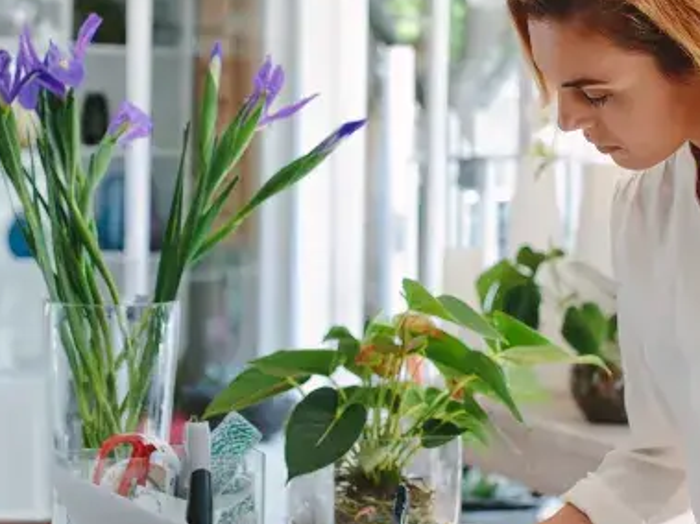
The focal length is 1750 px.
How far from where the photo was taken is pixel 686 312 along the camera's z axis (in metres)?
1.64

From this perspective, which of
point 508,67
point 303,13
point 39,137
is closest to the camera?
point 39,137

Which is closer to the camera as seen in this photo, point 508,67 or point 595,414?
point 595,414

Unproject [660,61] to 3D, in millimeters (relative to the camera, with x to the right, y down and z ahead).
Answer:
(270, -174, 1531)

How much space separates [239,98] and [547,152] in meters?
2.21

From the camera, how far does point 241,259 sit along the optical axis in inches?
250

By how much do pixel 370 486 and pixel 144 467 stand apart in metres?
0.27

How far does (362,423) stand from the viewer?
5.74 feet

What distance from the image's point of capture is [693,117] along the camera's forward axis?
5.15ft

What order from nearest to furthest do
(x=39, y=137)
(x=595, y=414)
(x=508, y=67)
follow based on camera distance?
1. (x=39, y=137)
2. (x=595, y=414)
3. (x=508, y=67)

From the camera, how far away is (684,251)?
1647 mm

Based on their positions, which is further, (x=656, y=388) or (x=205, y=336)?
(x=205, y=336)

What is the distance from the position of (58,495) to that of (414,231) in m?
4.23

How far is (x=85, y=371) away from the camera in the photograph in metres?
1.74

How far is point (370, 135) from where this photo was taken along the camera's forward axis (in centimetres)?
609

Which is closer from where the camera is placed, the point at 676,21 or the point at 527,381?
the point at 676,21

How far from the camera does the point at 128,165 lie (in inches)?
240

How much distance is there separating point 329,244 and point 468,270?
1.20 m

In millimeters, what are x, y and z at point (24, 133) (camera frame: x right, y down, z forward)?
(-326, -128, 1758)

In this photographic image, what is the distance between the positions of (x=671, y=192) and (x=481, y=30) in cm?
372

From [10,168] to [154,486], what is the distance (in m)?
0.35

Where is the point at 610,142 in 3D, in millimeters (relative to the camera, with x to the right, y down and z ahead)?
(237, -108, 1599)

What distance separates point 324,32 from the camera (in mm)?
6152
